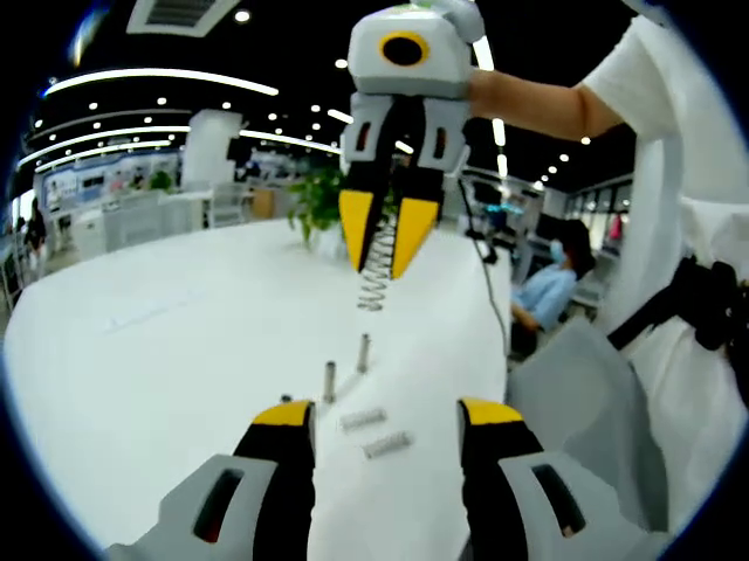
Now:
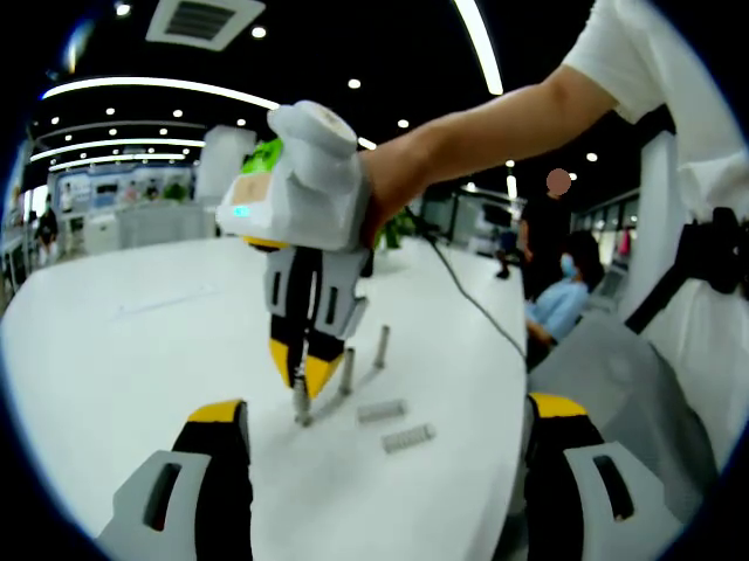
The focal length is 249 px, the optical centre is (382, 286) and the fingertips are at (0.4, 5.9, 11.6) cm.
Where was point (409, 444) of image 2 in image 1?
[389, 451]
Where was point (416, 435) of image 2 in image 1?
[395, 442]
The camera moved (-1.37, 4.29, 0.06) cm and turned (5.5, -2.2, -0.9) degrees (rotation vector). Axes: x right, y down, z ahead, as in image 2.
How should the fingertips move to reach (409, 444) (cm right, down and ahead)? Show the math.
In image 1: (389, 451)
Lens distortion: too large to triangulate
Depth ~ 20.1 cm
Right of the camera ~ 2.6 cm
Down from the camera ~ 15.0 cm
Offset = (right, down, depth) - fingertips = (2.6, 15.0, 20.1) - (0.4, 5.9, 11.6) = (2.2, 9.1, 8.5) cm
Between the fingers? no
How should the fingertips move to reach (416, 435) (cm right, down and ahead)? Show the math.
In image 1: (395, 442)
Lens distortion: too large to triangulate
Depth ~ 21.4 cm
Right of the camera ~ 3.4 cm
Down from the camera ~ 14.8 cm
Offset = (right, down, depth) - fingertips = (3.4, 14.8, 21.4) - (0.4, 5.9, 11.6) = (3.0, 8.9, 9.8) cm
Between the fingers? no
